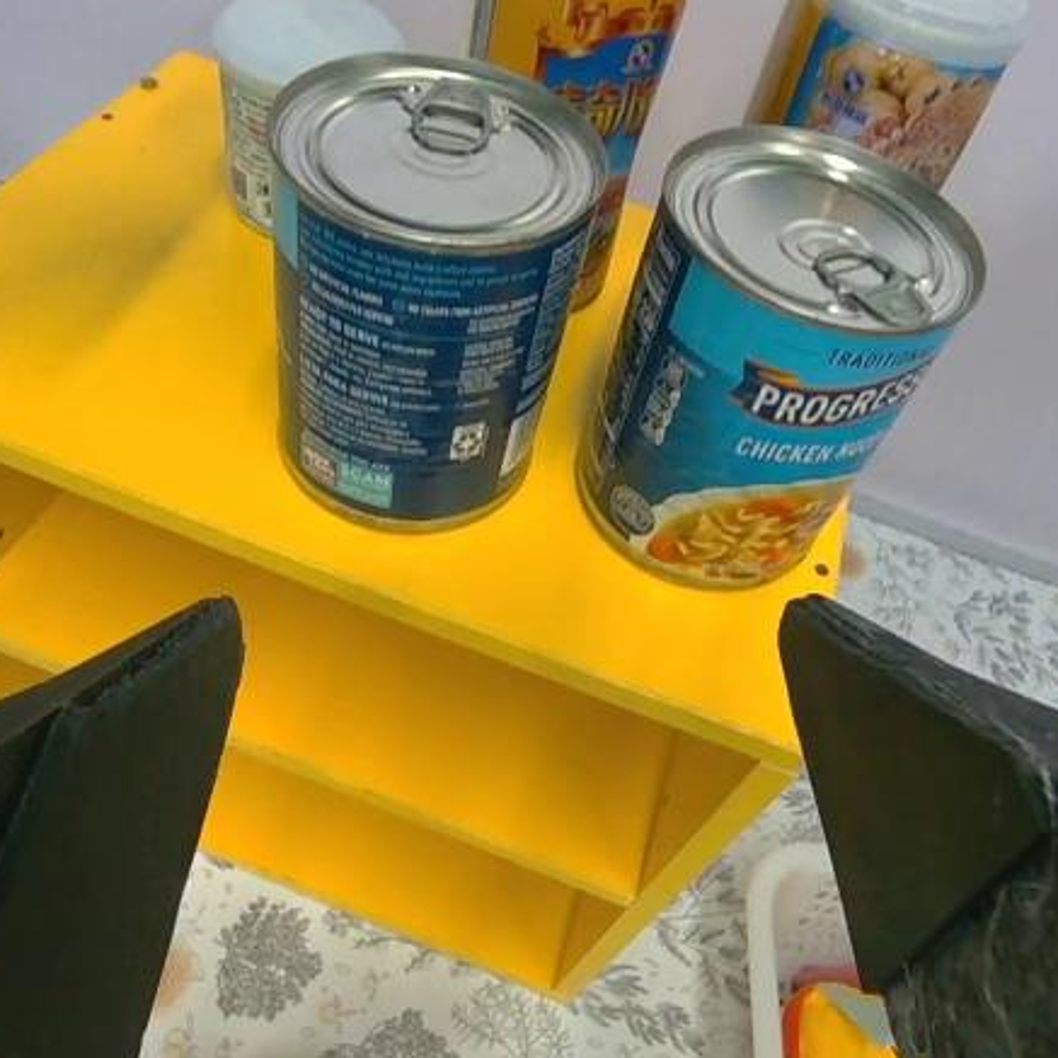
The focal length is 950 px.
[request] So the gripper opens to 11 cm. Is the blue tins @ (424, 277) too wide for it?
[reply] no
[request] With respect to the white basket @ (800, 923), is the blue tins @ (424, 277) on the right or the left as seen in the photo?
[reply] left
[request] To put the white basket @ (800, 923) at the blue tins @ (424, 277), which way in the frame must it move? Answer with up or down.
[reply] up
[request] depth check: moving the blue tins @ (424, 277) to the white basket @ (800, 923), does it go closer to the camera or farther from it?
[reply] farther
